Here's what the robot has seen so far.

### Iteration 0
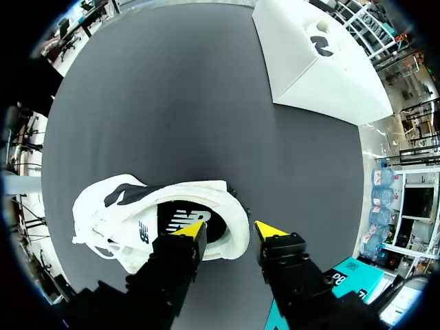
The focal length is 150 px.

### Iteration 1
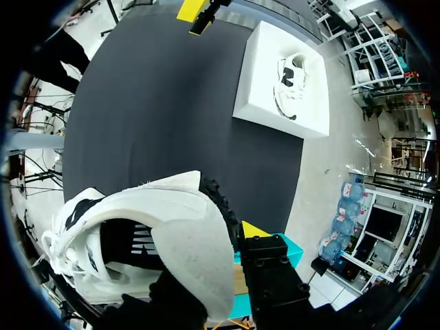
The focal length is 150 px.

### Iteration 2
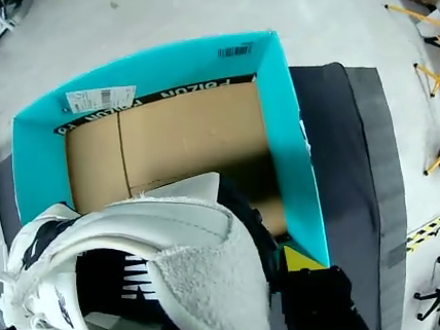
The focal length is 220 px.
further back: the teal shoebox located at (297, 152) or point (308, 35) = Point (308, 35).
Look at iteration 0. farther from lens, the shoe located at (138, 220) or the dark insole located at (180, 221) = The dark insole.
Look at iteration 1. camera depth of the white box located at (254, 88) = 31.2 cm.
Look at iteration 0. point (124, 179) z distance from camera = 18.0 cm.
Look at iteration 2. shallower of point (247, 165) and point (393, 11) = Point (247, 165).
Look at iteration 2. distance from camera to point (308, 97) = 35.8 cm.
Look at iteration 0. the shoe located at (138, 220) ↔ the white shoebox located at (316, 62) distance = 26.4 cm.
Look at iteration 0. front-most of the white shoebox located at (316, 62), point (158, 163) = The white shoebox located at (316, 62).
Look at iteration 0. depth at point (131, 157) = 19.4 cm.
